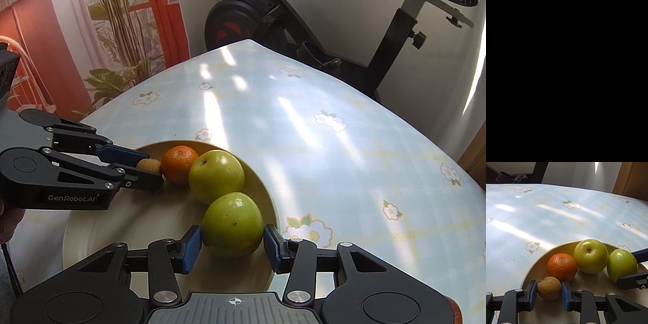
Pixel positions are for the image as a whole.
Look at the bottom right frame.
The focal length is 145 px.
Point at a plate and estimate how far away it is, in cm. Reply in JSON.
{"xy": [531, 273], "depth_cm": 16.7}
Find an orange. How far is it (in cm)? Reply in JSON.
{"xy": [562, 266], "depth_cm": 16.7}
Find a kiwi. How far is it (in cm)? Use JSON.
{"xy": [549, 288], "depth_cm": 14.5}
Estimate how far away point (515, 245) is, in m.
0.225
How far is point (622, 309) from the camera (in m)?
0.080
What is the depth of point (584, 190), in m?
0.402
